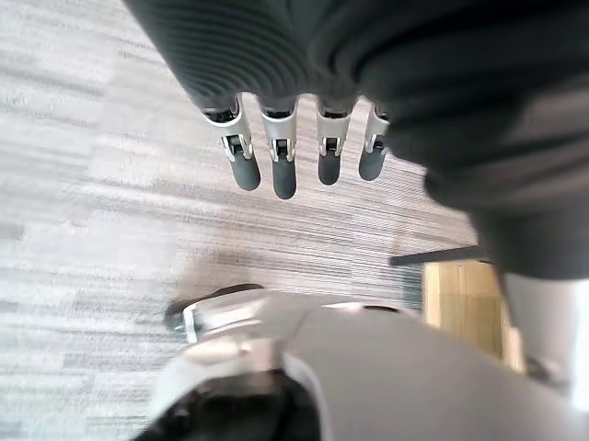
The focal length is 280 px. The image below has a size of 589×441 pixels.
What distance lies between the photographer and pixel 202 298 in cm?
52.3

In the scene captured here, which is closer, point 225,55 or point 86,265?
point 225,55

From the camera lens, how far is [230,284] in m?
0.543

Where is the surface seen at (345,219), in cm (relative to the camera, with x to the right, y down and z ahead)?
(10.3, -2.3, 65.3)

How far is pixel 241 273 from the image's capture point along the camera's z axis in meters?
0.553

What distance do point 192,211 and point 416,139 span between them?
53.7 cm

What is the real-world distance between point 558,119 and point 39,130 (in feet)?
2.231

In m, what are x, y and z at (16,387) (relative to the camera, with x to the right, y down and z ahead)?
(-0.437, 0.243, 0.416)

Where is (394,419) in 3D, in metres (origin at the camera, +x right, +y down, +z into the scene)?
(0.021, 0.043, 0.062)

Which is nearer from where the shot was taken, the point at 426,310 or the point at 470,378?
the point at 470,378

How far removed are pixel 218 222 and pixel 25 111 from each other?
0.377m

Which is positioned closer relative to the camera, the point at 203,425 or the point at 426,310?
the point at 203,425

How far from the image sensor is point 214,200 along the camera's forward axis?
56.0 cm

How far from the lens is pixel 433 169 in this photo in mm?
66

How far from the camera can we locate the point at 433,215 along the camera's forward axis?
2.432ft

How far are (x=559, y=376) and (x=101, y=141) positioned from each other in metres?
0.649

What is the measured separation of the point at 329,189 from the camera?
2.139 feet

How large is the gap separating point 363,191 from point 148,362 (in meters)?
0.565

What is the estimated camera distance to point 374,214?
68.1cm

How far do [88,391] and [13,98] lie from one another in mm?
515

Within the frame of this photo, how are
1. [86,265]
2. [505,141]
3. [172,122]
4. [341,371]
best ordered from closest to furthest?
[505,141] → [341,371] → [86,265] → [172,122]

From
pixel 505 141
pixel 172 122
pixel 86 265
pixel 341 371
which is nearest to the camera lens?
pixel 505 141

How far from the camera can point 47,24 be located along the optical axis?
20.20 inches
